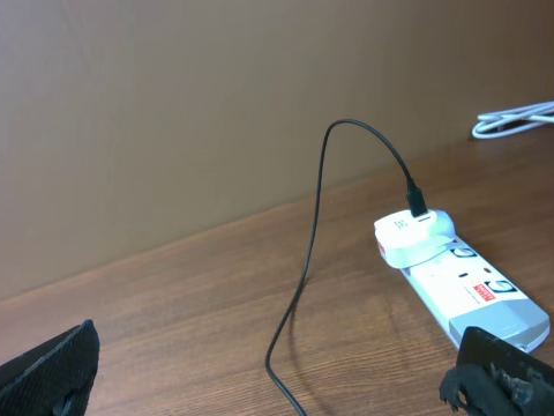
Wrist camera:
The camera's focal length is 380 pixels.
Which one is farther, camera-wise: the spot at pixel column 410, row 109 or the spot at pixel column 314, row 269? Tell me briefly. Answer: The spot at pixel column 410, row 109 is the more distant one.
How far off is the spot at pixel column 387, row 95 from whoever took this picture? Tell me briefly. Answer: I'd say 57.0cm.
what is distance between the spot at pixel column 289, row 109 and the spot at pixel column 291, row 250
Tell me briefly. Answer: Estimated: 22.1cm.
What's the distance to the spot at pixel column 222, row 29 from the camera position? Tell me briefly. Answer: The depth is 52.1cm.
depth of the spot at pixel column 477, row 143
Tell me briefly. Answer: Looks like 57.1cm.
